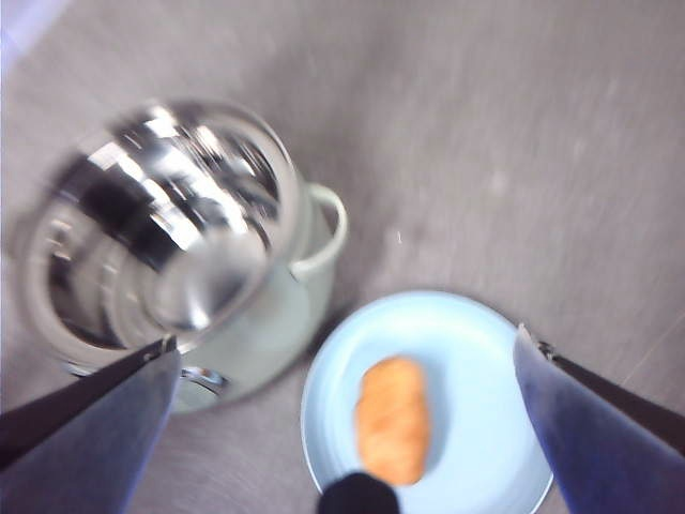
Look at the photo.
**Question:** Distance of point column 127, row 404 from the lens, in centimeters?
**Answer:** Roughly 9.3 centimeters.

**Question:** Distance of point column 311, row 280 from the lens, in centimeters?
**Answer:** Roughly 38.5 centimeters.

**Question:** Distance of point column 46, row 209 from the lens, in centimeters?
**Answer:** Roughly 39.0 centimeters.

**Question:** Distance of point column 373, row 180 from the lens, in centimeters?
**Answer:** Roughly 52.2 centimeters.

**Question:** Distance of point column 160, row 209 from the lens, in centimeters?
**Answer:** Roughly 46.7 centimeters.

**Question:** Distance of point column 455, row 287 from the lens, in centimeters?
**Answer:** Roughly 44.7 centimeters.

